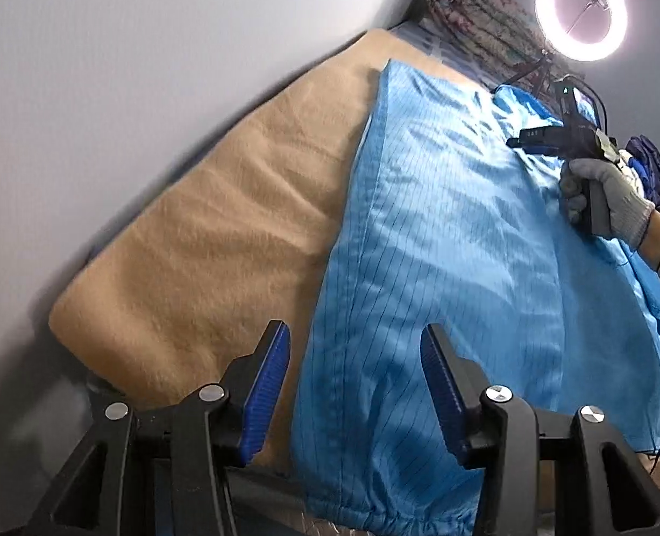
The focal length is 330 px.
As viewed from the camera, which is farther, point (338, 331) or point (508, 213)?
point (508, 213)

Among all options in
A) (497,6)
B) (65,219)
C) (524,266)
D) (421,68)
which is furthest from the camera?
(497,6)

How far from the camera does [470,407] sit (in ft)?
0.233

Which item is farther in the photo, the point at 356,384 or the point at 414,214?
the point at 414,214

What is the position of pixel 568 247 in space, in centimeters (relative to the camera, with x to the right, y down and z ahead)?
(26.5, -1.9, 30.4)

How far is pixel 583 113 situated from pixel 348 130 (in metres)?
0.298

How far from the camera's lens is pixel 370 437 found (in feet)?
0.405

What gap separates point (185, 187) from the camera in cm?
17.3

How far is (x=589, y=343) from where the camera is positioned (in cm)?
22.6

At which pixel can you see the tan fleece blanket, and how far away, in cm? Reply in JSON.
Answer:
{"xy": [224, 240], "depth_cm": 16.5}

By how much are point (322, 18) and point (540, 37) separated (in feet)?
3.567

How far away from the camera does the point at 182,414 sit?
0.227 ft

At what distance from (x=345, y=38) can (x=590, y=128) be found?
422 millimetres

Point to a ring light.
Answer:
[581, 12]

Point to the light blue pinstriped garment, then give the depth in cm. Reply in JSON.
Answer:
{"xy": [438, 250], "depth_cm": 20.9}

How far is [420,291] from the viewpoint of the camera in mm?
182

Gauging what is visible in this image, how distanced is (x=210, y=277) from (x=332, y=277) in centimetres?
6.1

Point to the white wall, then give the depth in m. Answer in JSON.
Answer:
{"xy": [111, 67], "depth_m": 0.117}

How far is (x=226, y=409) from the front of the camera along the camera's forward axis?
2.93 inches

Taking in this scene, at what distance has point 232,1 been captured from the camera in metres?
0.171

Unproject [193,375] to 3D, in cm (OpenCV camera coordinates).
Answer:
(-5.5, 4.4, 12.3)
